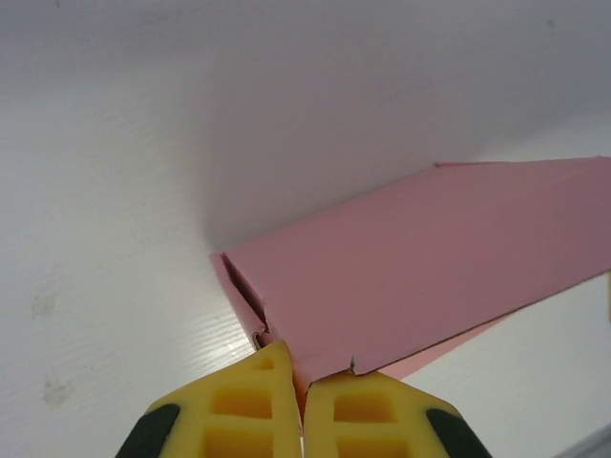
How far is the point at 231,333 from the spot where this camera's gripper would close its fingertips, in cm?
14.1

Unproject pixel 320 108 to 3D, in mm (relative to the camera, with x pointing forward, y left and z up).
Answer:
(205, -10, 66)

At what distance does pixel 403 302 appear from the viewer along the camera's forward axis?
91 millimetres

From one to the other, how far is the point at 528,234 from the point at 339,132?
0.425 feet

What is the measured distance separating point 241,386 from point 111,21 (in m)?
0.177

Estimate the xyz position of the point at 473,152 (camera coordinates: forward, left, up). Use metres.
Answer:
(0.236, -0.108, 0.049)

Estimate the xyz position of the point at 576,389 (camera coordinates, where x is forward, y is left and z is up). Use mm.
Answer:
(319, -235, -138)

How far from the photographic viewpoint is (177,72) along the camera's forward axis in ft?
0.598

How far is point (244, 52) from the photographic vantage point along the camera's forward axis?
188 mm

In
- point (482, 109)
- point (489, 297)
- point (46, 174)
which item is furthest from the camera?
point (482, 109)

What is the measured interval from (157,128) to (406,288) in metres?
0.149

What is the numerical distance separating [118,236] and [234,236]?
6.0 centimetres

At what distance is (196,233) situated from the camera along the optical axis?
0.669 feet

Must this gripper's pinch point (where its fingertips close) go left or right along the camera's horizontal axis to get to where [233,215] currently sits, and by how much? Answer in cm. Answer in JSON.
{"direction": "left", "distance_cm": 4.0}

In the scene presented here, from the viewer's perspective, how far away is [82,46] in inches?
6.68

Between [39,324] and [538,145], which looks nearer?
[39,324]

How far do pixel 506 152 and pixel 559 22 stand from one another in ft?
0.272

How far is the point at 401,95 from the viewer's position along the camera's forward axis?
0.705ft

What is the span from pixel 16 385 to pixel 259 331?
17.1 cm

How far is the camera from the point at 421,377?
27.0 cm

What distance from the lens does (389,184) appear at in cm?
22.6

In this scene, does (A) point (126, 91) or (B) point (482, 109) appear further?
(B) point (482, 109)

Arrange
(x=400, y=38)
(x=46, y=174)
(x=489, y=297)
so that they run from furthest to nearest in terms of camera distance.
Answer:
(x=400, y=38)
(x=46, y=174)
(x=489, y=297)

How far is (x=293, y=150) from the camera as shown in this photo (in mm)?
207

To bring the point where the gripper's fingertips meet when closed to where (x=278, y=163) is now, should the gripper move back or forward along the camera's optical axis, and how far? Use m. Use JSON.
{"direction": "forward", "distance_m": 0.113}

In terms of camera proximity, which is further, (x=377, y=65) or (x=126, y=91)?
(x=377, y=65)

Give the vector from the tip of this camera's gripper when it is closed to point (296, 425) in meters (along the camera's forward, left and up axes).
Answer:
(-0.033, 0.003, 0.003)
